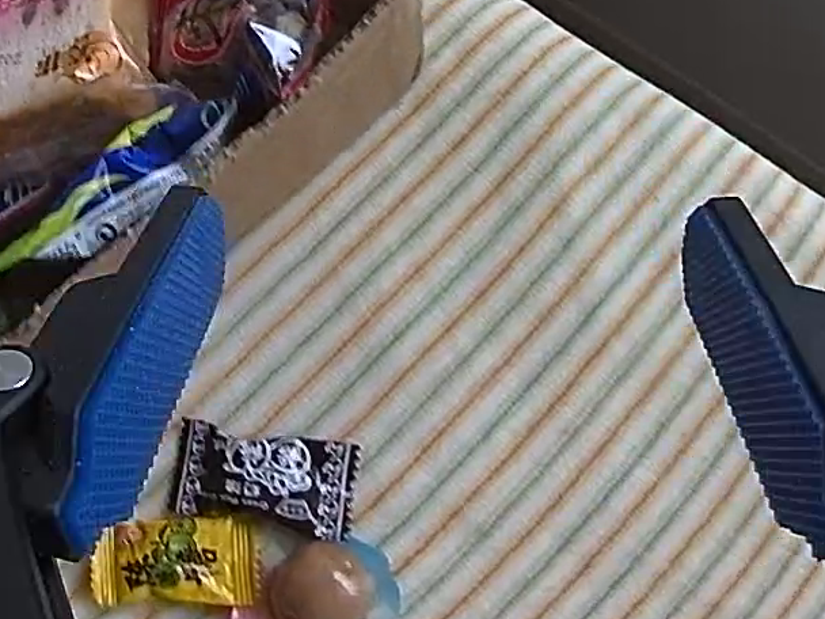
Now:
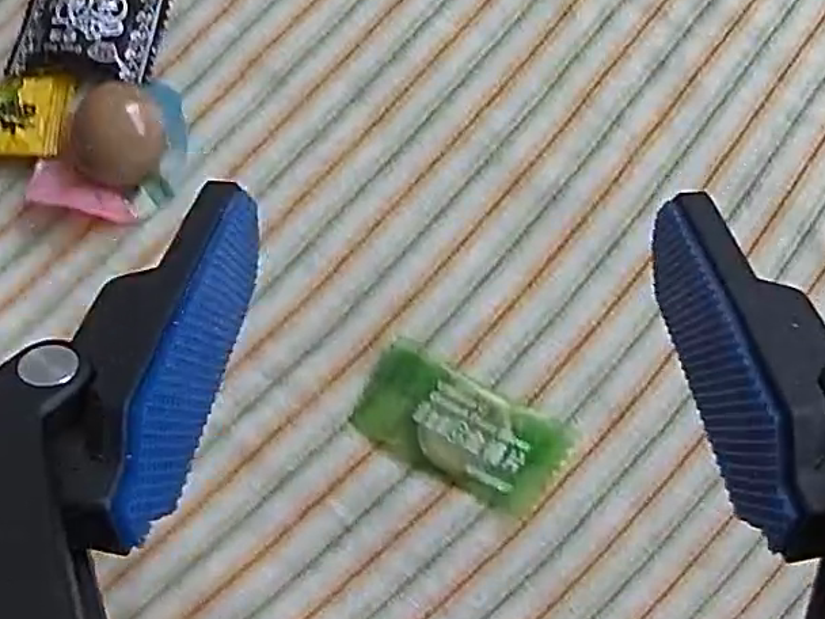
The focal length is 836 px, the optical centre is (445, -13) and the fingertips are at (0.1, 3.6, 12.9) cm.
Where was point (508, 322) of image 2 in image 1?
out of view
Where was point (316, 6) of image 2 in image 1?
[515, 456]
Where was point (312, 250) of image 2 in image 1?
out of view
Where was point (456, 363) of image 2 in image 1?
out of view
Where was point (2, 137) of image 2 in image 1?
[186, 587]
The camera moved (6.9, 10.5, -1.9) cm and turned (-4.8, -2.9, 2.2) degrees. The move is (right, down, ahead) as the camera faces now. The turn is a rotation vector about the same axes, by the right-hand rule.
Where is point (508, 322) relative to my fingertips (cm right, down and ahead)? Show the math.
Match in image 1: out of view, so can't triangulate
Depth by eye ≈ 18.2 cm
Right of the camera ≈ 1.5 cm
Down from the camera ≈ 7.7 cm
Offset = (right, down, depth) − fingertips = (1.5, 7.7, 18.2) − (0.1, 3.6, 12.9) = (1.4, 4.1, 5.3) cm
If I closed now, would that point be between the fingertips? no
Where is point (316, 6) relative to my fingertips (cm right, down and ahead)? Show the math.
Match in image 1: (515, 456)
Lens distortion: too large to triangulate
Depth by eye ≈ 22.9 cm
Right of the camera = (x − centre x) × depth ÷ focal length = (316 − 445) × 22.9 ÷ 836 = -3.5 cm
Down from the camera = (y − centre y) × depth ÷ focal length = (6 − (-13)) × 22.9 ÷ 836 = 0.5 cm
Offset = (right, down, depth) − fingertips = (-3.5, 0.5, 22.9) − (0.1, 3.6, 12.9) = (-3.6, -3.1, 10.0) cm
If I closed now, would that point be between the fingertips? no
